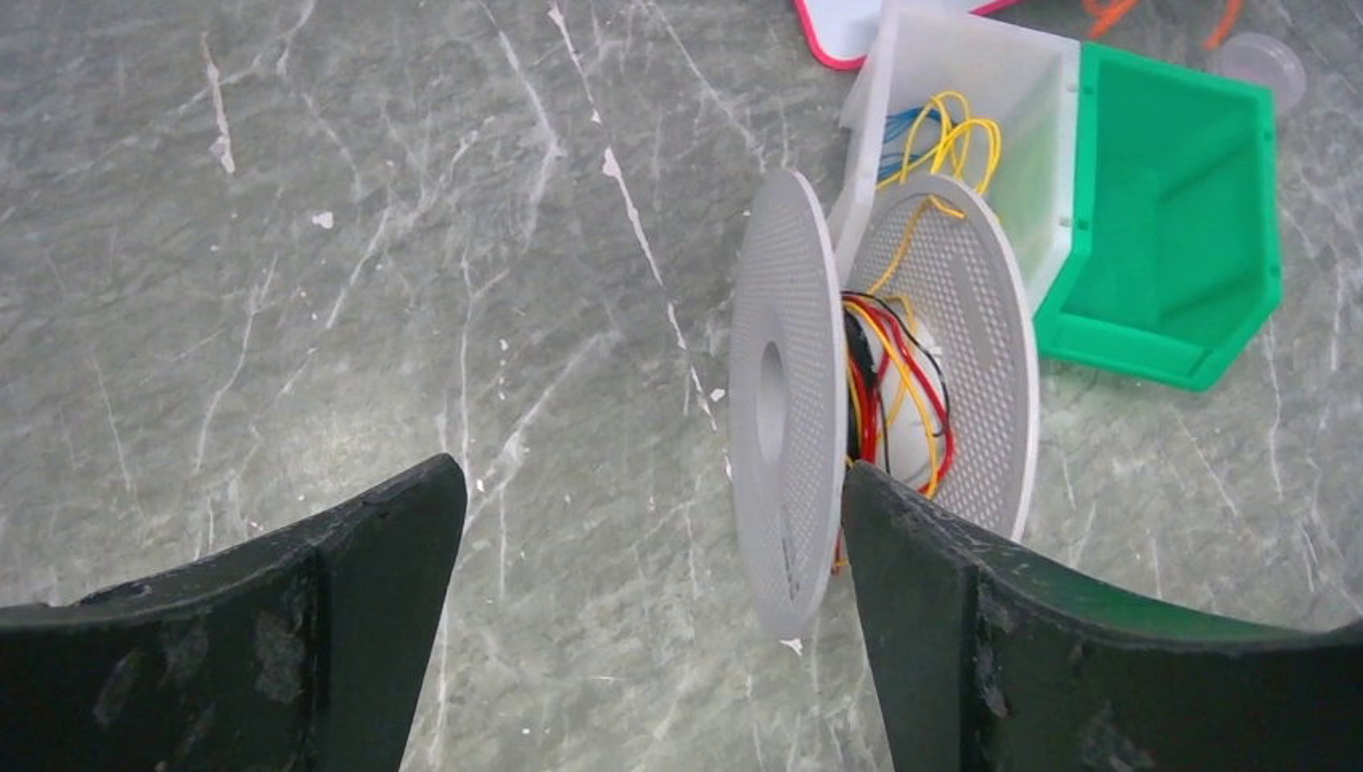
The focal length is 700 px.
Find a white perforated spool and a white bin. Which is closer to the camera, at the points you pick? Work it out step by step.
White perforated spool: pixel (788, 344), depth ≈ 27.2 cm
White bin: pixel (1010, 65), depth ≈ 42.1 cm
Depths: 27.2 < 42.1
Closer: white perforated spool
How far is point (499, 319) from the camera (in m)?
0.41
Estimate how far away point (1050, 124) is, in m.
0.40
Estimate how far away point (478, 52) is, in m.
0.46
